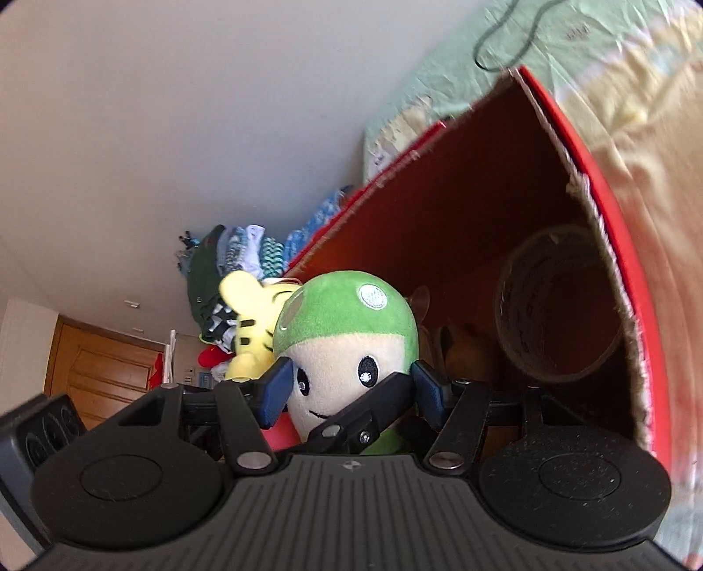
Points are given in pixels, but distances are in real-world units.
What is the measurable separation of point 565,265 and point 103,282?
5.536ft

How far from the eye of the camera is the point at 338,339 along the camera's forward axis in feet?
0.425

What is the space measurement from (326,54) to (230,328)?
1.975 feet

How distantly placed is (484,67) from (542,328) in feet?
1.042

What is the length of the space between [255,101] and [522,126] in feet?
1.738

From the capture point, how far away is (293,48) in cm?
42.3

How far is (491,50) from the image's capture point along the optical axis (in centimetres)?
30.6

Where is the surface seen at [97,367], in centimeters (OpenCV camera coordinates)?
(-192.8, 62.3, 186.3)

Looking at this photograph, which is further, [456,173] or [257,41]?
[257,41]

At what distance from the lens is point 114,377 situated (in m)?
1.919

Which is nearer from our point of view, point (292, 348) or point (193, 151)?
point (292, 348)

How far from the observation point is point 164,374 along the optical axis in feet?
3.647

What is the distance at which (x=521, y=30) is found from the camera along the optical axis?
10.33 inches

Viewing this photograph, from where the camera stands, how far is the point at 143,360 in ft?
6.906

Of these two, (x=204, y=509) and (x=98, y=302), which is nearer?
(x=204, y=509)

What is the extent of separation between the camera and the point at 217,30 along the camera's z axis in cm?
37.4

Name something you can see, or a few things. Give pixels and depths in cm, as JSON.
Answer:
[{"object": "round cardboard tube", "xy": [558, 308], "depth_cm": 19.4}]

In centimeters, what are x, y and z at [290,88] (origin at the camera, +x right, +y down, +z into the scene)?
(-11.1, -34.6, 49.7)
